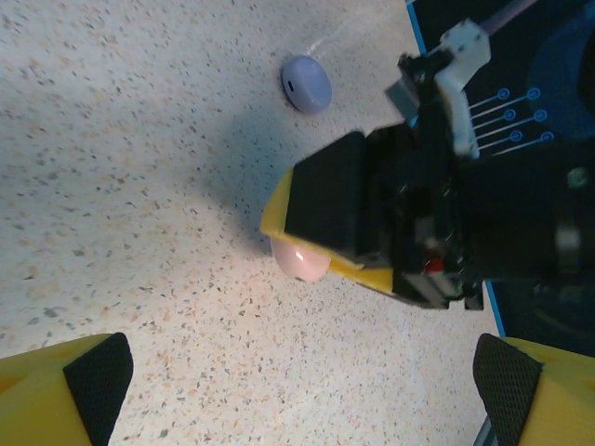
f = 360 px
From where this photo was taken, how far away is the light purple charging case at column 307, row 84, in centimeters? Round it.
29 centimeters.

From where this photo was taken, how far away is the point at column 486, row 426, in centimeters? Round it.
44 centimeters.

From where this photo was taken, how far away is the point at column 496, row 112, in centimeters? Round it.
60 centimeters.

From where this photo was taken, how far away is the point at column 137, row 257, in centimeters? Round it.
17 centimeters.

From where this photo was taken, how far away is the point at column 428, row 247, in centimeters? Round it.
13 centimeters.

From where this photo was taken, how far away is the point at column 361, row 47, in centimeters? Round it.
43 centimeters.

